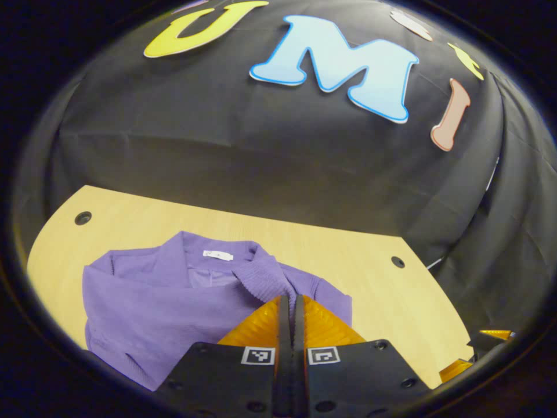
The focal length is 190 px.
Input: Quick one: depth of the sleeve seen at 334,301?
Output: 28.1 centimeters.
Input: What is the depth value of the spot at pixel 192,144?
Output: 38.3 centimeters.
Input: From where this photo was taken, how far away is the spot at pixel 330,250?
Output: 44.9 centimeters.
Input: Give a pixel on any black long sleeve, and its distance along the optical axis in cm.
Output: This photo doesn't show any black long sleeve.
